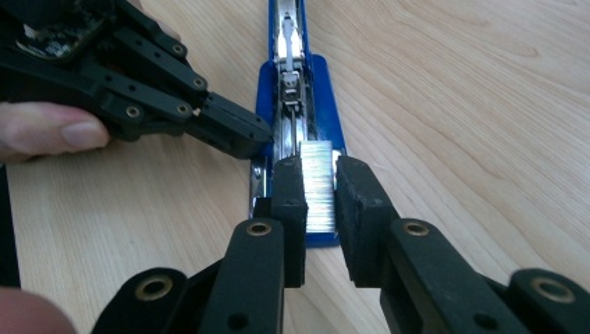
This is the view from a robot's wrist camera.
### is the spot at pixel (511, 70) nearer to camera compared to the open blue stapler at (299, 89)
no

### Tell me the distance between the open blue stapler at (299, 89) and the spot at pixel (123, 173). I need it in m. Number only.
0.129

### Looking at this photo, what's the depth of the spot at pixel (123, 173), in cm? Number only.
19.9

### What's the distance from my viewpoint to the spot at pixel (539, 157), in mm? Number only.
171

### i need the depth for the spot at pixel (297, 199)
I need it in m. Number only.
0.074

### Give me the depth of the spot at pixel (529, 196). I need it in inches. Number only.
6.3

